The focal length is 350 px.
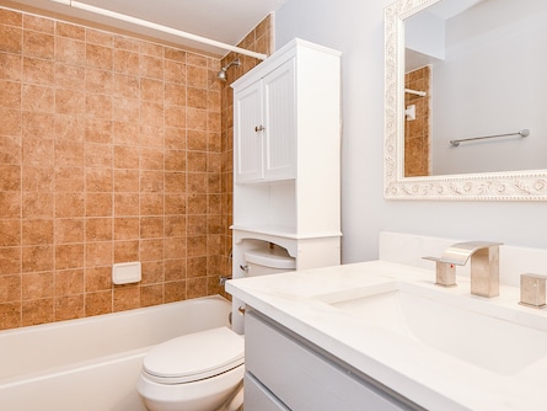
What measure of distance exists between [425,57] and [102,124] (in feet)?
6.66

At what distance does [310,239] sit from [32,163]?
180cm

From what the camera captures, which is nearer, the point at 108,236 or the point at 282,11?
the point at 282,11

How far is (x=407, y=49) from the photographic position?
1216mm

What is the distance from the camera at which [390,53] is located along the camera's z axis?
1264 mm

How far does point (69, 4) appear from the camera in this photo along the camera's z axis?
1.56m

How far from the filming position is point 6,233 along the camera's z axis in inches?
84.2

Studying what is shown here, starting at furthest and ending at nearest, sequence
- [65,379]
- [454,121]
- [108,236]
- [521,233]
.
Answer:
[108,236], [65,379], [454,121], [521,233]

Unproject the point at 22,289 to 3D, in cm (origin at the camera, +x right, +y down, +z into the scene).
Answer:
(-148, 50, 218)

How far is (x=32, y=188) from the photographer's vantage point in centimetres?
219

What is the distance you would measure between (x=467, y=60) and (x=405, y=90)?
9.0 inches

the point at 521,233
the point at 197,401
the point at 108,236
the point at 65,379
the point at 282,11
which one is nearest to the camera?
the point at 521,233

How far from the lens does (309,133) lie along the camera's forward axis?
4.72 feet

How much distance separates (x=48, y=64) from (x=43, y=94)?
185 millimetres

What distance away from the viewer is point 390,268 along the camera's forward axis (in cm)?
113

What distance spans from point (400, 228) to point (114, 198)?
1905 millimetres

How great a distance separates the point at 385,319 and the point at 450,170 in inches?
20.2

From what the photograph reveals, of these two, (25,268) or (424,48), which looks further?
(25,268)

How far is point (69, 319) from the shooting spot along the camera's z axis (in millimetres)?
2289

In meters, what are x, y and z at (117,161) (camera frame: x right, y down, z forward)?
(-1.04, -0.30, 2.40)

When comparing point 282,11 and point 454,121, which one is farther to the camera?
point 282,11

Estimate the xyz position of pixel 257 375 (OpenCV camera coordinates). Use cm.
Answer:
(-3, 41, 86)

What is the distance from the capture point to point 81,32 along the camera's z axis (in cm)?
228
